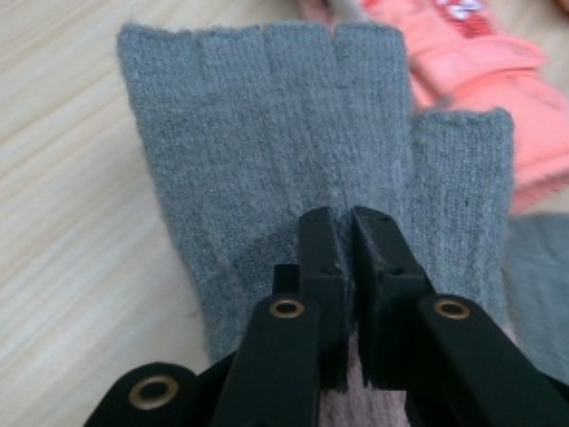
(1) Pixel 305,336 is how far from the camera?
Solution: Approximately 63 mm
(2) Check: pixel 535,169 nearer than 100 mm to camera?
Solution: No
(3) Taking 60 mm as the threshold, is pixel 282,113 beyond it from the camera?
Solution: Yes
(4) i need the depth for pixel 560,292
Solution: Approximately 181 mm
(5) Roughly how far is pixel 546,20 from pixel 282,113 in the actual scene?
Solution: Approximately 225 mm
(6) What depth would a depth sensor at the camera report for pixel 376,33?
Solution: Approximately 124 mm
